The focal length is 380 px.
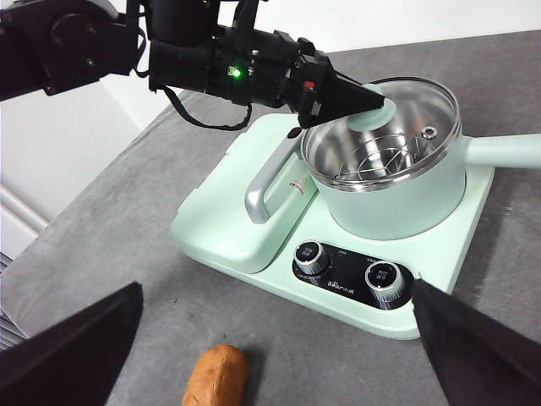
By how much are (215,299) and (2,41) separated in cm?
36.9

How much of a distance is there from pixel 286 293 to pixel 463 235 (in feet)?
0.62

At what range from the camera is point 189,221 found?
50.8cm

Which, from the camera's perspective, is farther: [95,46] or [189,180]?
[189,180]

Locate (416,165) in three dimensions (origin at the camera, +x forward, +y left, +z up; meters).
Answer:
(0.334, -0.121, 0.032)

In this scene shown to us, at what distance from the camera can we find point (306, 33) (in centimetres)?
87.2

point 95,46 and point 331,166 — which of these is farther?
point 331,166

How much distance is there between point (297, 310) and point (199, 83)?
0.28 meters

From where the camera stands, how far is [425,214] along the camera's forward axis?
37.5 cm

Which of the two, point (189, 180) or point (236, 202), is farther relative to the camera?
point (189, 180)

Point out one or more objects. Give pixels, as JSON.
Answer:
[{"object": "wire rack", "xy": [380, 162]}]

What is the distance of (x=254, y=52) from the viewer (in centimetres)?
31.3

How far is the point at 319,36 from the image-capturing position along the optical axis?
862 mm

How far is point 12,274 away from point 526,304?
886 millimetres

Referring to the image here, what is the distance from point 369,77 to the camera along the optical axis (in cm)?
72.8

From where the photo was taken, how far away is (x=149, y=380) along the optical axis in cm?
47.5

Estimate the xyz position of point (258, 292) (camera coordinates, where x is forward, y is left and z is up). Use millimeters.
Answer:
(497, 25, -118)

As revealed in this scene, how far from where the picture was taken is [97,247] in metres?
0.72
